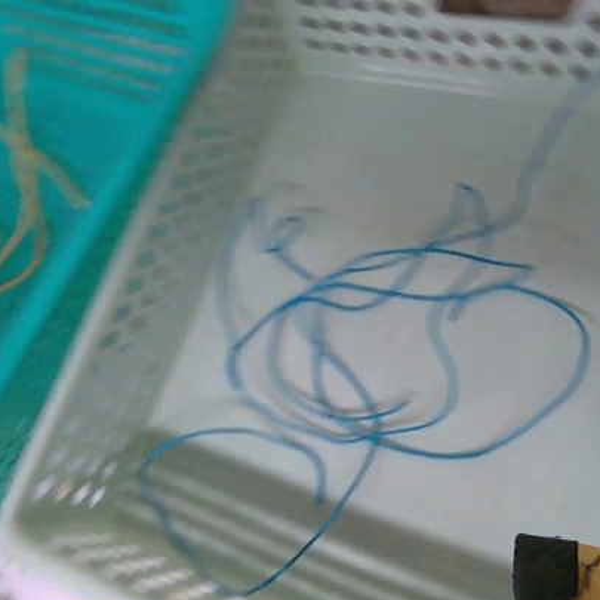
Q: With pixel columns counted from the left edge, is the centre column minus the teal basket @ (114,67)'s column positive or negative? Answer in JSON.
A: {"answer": "positive"}
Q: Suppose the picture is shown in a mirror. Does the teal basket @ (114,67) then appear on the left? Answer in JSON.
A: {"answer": "no"}
